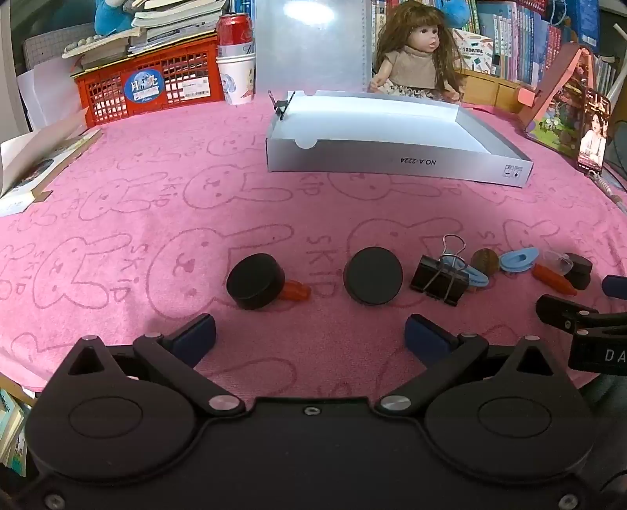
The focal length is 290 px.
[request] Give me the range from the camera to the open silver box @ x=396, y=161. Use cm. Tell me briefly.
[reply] About 26.6 centimetres.
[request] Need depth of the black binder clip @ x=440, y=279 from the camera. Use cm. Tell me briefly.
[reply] About 15.8 centimetres.
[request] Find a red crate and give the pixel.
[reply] x=149, y=84
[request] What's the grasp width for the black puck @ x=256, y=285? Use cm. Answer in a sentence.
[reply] I'd say 3.2 centimetres.
